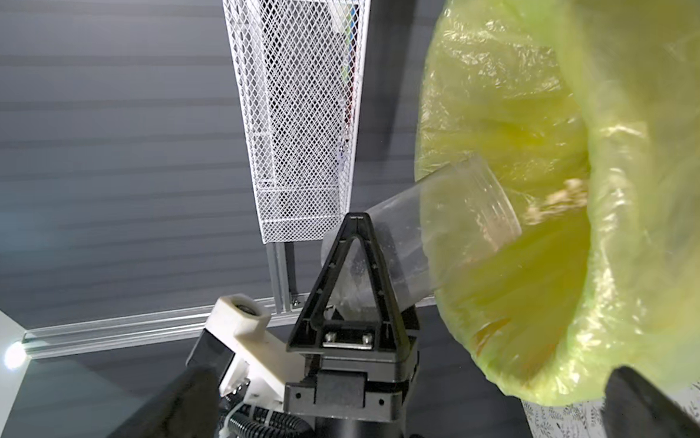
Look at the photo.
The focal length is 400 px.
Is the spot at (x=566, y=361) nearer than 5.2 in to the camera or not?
nope
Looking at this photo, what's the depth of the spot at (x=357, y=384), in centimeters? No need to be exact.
21 cm
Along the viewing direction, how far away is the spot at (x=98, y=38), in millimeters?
436 mm
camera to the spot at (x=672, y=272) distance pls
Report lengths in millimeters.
145 mm
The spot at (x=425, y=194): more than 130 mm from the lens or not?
yep
